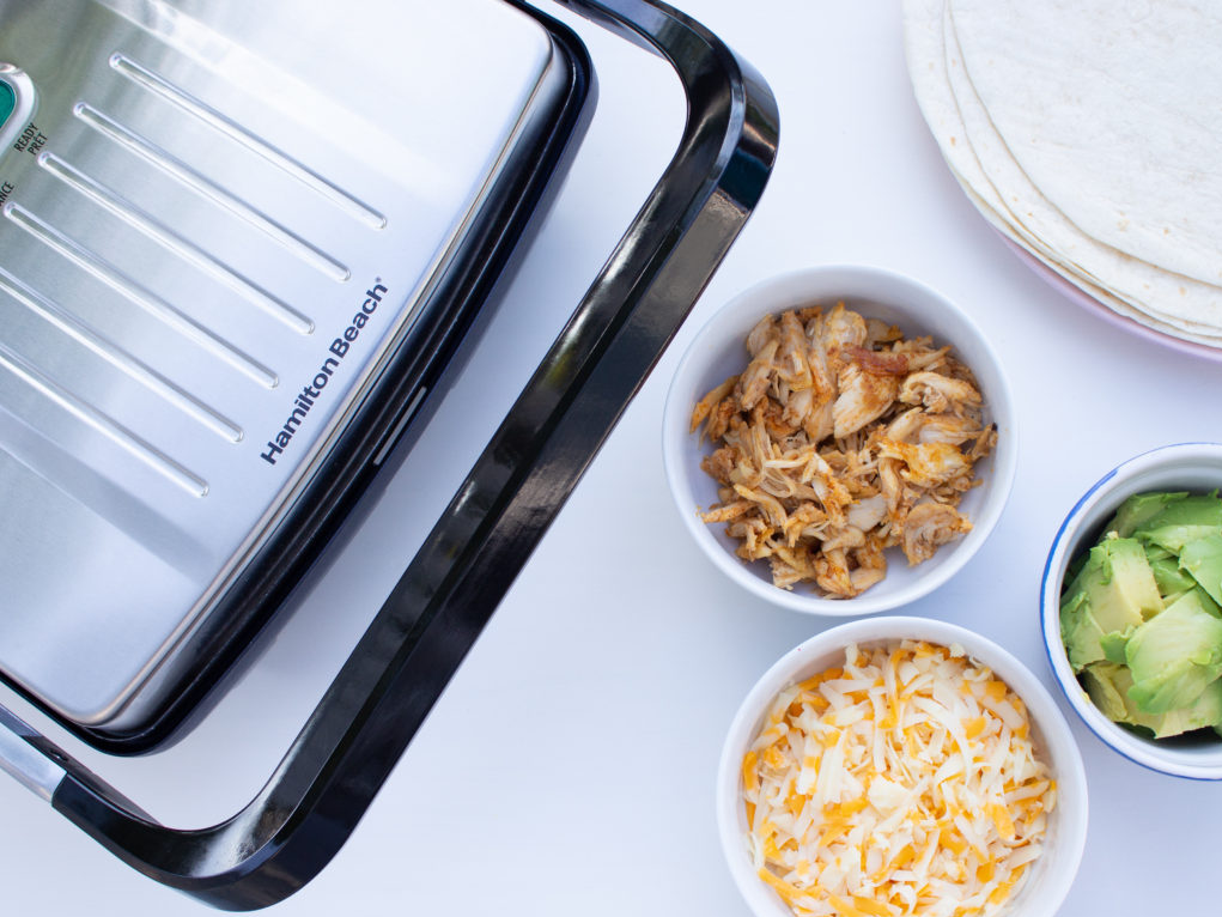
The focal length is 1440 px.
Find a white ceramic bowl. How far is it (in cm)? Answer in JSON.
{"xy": [1046, 745], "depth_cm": 46.7}
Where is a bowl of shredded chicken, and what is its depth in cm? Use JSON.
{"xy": [838, 438], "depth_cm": 47.8}
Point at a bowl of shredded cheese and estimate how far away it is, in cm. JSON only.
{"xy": [903, 795], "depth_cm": 45.6}
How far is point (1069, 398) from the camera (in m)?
0.520
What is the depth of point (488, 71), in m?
0.414
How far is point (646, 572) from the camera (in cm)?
52.9
